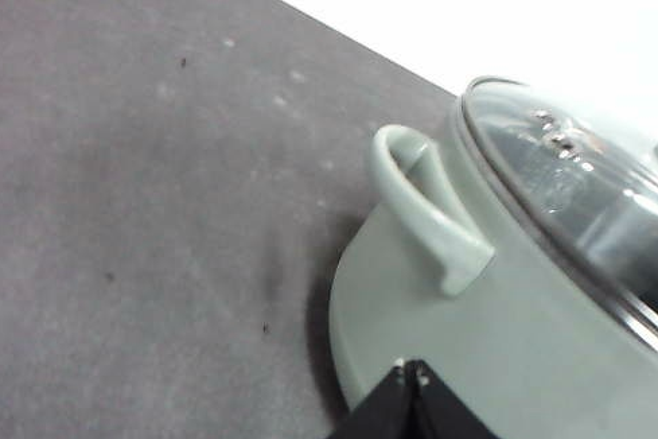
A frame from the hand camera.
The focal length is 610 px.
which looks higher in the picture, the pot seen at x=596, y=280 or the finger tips the pot seen at x=596, y=280
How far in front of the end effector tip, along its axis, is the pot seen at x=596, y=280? 6.5 cm
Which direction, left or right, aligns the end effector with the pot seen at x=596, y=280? right
